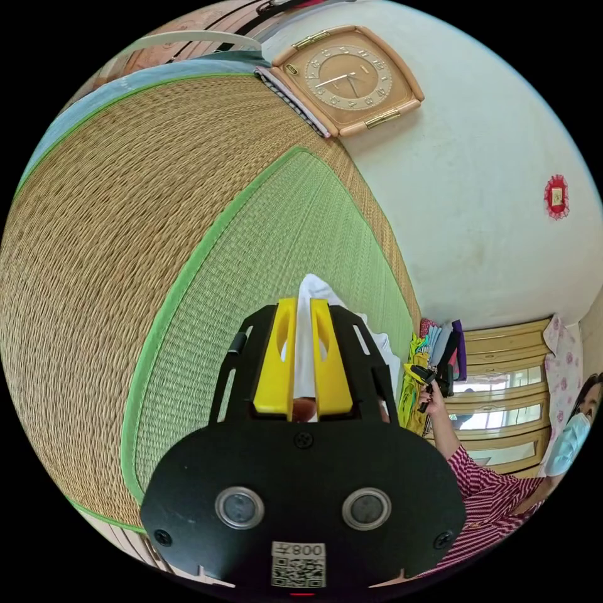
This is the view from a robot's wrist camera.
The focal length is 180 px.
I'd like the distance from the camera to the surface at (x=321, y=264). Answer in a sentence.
It's 32.0 centimetres away.

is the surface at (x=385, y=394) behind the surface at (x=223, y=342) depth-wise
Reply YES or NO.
NO.

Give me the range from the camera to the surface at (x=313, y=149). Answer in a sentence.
Its depth is about 35.8 centimetres.

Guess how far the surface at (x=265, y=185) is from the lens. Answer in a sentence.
I'd say 22.8 centimetres.

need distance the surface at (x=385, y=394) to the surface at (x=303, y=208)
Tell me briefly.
Approximately 32.1 centimetres.

